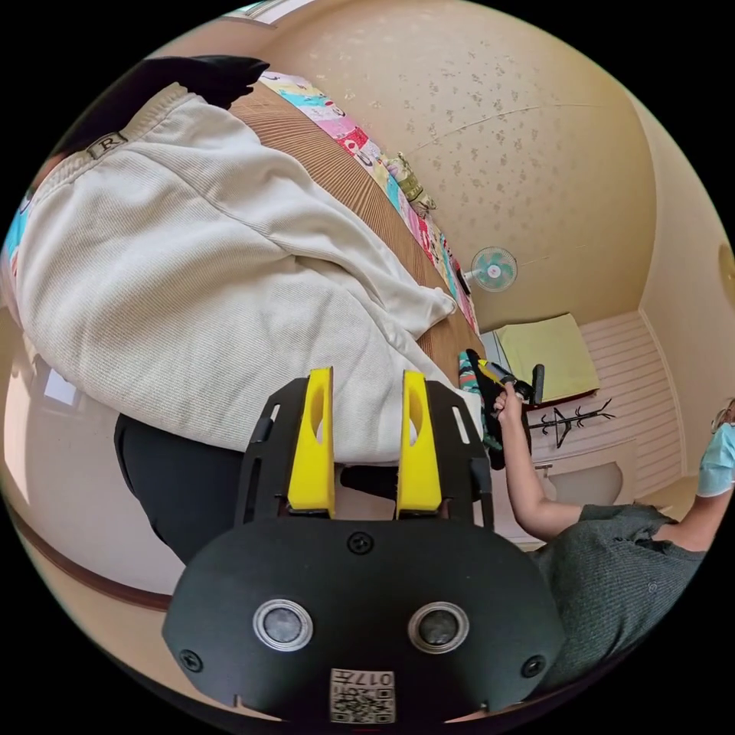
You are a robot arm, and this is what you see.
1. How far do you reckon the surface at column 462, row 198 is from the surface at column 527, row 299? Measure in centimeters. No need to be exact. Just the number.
145
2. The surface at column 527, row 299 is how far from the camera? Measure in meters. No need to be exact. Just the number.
2.06
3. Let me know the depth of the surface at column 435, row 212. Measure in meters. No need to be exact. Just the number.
1.46
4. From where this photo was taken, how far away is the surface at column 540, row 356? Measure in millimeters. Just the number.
2096
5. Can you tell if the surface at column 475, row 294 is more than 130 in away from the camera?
no
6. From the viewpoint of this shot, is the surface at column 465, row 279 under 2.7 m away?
yes
